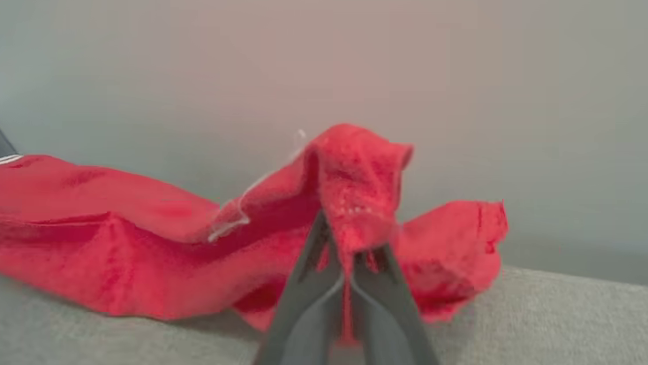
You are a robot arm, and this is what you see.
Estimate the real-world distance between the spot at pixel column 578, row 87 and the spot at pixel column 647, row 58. roughly 39 mm
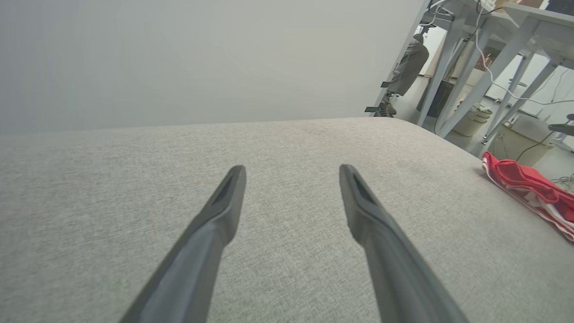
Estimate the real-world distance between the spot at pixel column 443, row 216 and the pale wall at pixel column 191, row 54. roughly 480 mm
